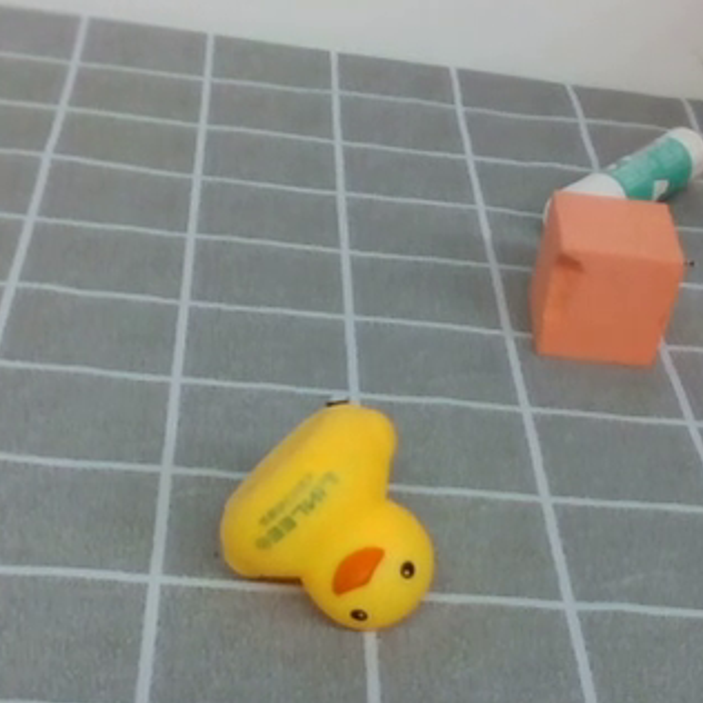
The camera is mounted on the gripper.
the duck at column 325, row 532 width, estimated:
46 mm
